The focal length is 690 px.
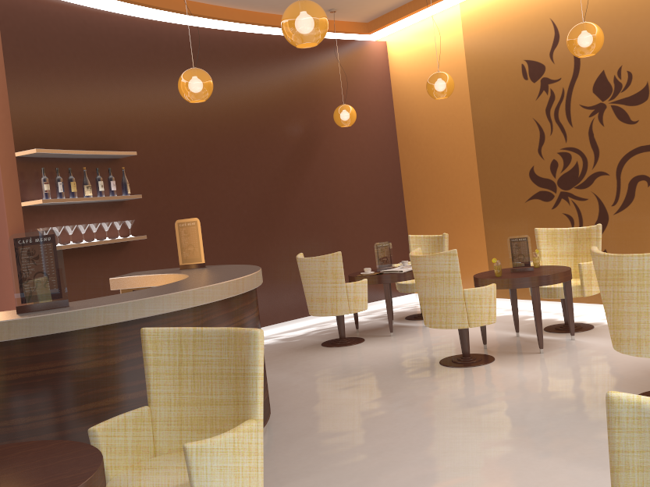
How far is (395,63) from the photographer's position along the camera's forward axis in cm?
991

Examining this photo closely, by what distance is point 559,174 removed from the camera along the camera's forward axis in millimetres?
7801

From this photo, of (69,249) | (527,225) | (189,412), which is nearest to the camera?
(189,412)

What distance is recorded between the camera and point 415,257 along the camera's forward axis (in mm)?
5929

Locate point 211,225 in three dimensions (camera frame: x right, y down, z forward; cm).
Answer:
(-134, -21, 815)

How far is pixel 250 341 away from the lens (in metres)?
2.71

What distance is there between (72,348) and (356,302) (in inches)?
162

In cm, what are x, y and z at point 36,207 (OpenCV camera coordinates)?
(-263, -33, 626)

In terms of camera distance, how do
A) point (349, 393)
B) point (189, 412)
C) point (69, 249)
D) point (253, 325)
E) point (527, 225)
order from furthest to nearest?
point (527, 225), point (69, 249), point (349, 393), point (253, 325), point (189, 412)

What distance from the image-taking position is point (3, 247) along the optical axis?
23.3ft

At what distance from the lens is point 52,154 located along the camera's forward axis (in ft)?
20.4

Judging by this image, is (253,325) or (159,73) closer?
(253,325)

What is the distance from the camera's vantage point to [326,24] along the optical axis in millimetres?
4287

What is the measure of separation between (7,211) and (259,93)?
364cm

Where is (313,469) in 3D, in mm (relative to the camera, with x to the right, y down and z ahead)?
(-67, 1280, 3958)

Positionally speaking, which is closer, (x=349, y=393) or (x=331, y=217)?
(x=349, y=393)

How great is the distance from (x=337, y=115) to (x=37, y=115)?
3.74 metres

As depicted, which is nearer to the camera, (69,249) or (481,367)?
(481,367)

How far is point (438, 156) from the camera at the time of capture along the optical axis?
9411 millimetres

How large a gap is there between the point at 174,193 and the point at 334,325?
263 cm

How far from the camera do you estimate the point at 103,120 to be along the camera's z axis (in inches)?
278

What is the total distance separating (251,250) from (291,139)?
1.59m

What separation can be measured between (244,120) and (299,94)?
0.98 meters
